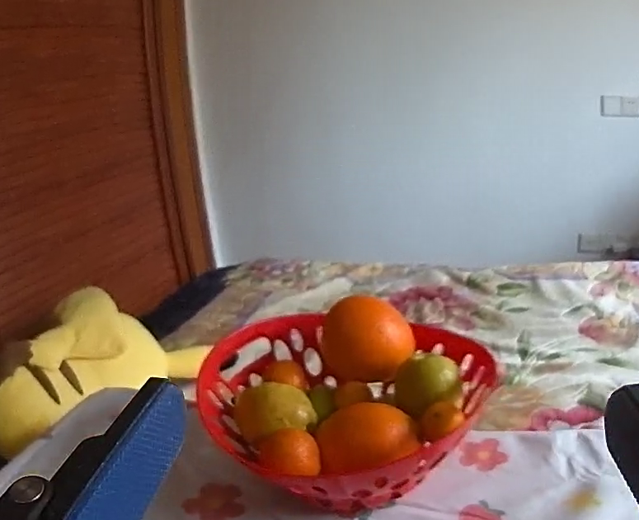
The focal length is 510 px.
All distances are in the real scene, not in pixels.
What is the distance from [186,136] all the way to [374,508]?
7.421 feet

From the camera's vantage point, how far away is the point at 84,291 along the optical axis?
87.1 cm

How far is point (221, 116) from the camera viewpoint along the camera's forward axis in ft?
7.863

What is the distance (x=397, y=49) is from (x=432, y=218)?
29.88 inches

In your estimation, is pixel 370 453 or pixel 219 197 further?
pixel 219 197

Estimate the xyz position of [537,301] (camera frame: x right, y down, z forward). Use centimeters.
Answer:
(55.3, 11.1, 121.3)

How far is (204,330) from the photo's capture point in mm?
1204

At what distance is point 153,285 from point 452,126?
4.490ft

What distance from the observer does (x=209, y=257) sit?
2.625 meters

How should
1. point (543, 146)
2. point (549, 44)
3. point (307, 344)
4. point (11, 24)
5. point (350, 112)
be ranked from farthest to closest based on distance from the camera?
1. point (350, 112)
2. point (543, 146)
3. point (549, 44)
4. point (11, 24)
5. point (307, 344)

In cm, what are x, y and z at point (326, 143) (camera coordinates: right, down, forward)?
(2.4, -52.5, 225.8)

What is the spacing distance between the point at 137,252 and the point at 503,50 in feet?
5.156

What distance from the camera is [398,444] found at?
13.57 inches

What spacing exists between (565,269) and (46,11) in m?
1.482

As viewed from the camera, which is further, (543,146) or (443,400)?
(543,146)

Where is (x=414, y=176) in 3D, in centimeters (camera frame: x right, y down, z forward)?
(41.1, -36.6, 216.9)

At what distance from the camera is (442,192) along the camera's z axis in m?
2.152

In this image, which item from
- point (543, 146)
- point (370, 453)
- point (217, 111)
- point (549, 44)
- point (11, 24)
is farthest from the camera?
point (217, 111)

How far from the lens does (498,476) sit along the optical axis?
37.9cm

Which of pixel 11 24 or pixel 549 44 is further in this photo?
pixel 549 44

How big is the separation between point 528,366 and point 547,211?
1.260 metres

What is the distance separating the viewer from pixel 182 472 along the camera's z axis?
43.4 centimetres

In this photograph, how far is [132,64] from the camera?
121.8 centimetres
